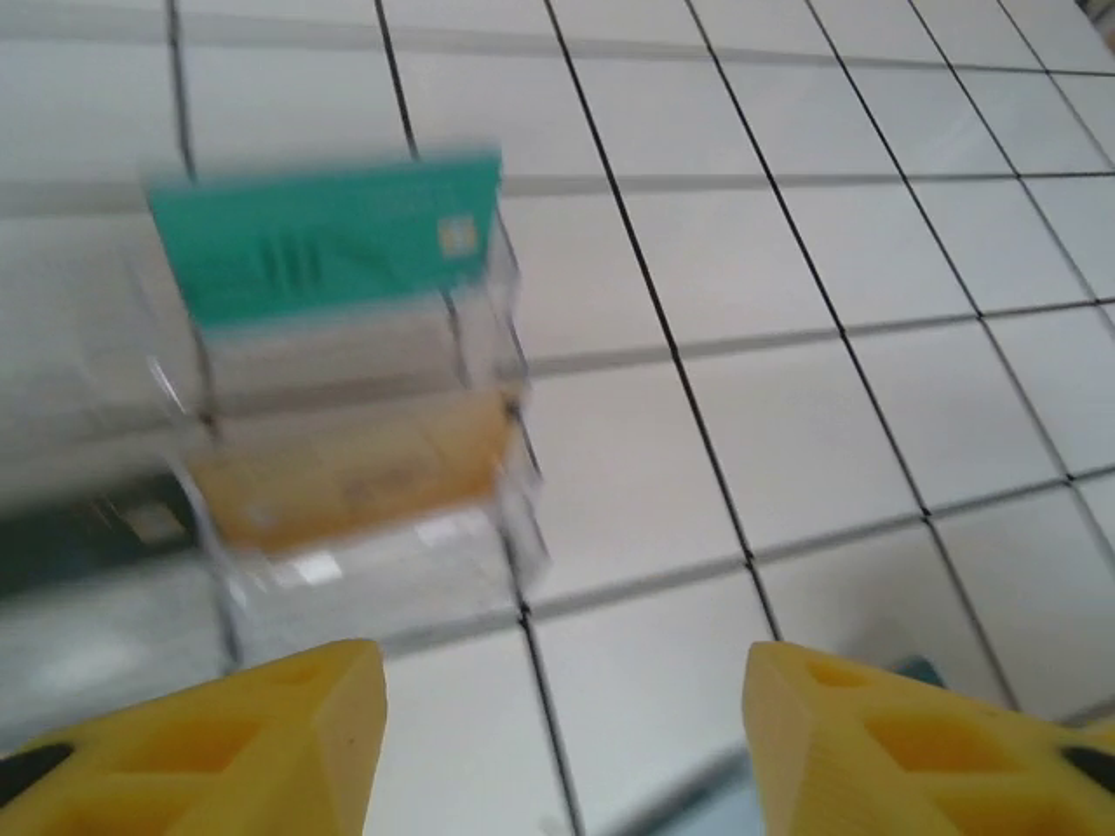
From end to end, how long is the teal credit card at (297,244) in millimeters?
Answer: 83
